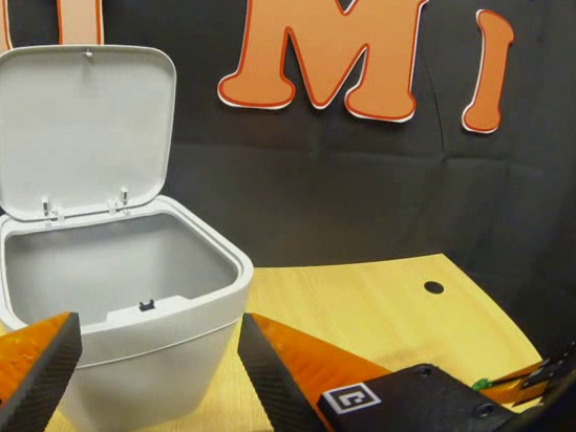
How far away from the viewer does the white garbage bin at (127, 367) sit? Not visible? Then just say 'not visible'.
=> ~23.5 cm.
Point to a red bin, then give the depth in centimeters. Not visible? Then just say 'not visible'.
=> not visible
